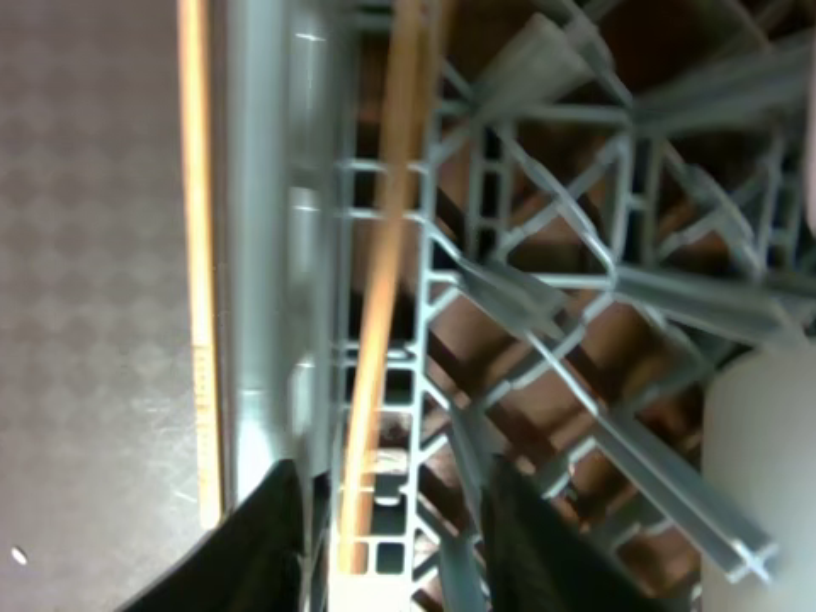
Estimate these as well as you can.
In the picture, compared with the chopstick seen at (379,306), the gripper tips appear lower.
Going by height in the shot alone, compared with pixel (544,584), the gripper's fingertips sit higher.
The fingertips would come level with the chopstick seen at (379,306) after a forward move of 3.9 inches.
